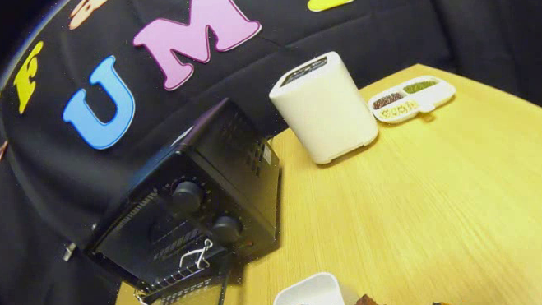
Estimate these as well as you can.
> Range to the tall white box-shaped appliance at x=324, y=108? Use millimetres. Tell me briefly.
That's 390 mm.
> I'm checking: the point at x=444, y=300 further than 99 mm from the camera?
Yes
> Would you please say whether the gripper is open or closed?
It can't be told from this view.
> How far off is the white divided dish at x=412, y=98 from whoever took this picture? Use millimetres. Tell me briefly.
Roughly 454 mm from the viewpoint.
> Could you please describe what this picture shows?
A tilted view of a light wooden table holding a black toaster oven, a white toaster-like appliance, a white divided dish with small items in it and a white container, in front of a black cloth with colourful letters.
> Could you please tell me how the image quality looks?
Bright but slightly soft and grainy.
